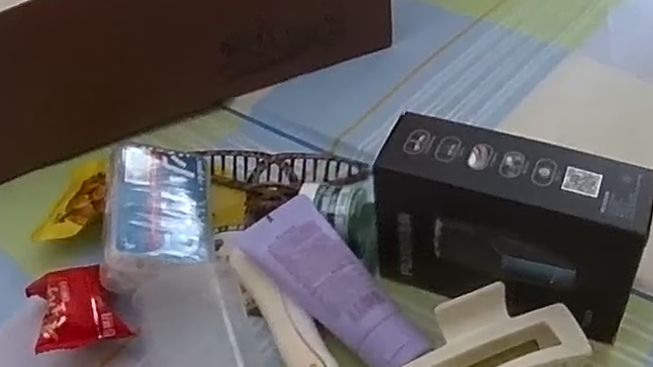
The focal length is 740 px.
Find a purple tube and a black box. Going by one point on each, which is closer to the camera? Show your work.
Purple tube: pixel (299, 250), depth ≈ 36.2 cm
Black box: pixel (470, 206), depth ≈ 32.3 cm
Depths: 32.3 < 36.2
Closer: black box
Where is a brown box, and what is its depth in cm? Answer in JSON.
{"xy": [68, 14], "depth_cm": 40.0}
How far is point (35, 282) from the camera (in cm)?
36.5
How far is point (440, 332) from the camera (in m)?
0.361
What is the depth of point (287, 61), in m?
0.491
